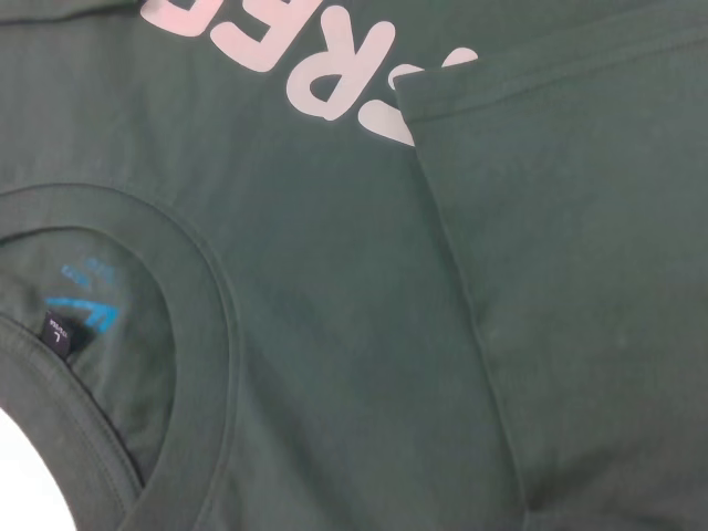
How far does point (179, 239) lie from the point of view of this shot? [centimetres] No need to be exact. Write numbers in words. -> twenty-seven centimetres
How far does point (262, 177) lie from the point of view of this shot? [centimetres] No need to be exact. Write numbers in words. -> twenty-seven centimetres
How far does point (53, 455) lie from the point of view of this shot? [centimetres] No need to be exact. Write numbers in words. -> twenty-five centimetres
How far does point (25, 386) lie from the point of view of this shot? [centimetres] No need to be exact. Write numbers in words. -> twenty-six centimetres
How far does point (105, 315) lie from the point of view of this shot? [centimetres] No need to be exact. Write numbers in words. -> twenty-seven centimetres
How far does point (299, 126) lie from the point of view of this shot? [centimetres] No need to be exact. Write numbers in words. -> twenty-eight centimetres
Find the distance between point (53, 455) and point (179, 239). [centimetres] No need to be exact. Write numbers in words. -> nine centimetres
